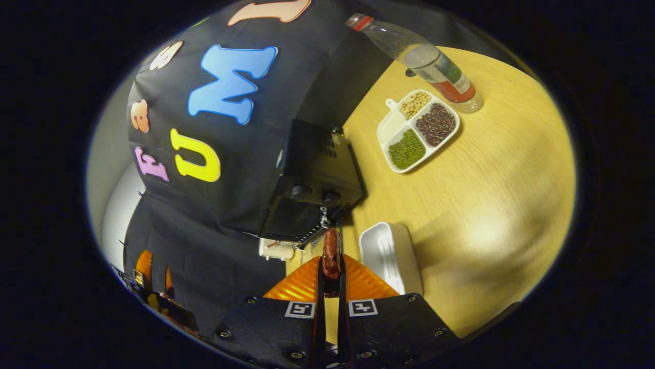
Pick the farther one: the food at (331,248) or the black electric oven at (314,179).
the black electric oven
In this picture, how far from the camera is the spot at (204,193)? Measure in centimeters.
around 72.6 cm
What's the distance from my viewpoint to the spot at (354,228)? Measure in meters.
around 0.359 m
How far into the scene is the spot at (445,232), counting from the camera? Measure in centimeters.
around 16.3 cm
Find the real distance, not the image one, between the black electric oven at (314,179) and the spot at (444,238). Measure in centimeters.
around 22.9 cm
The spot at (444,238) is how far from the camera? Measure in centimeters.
around 16.2 cm
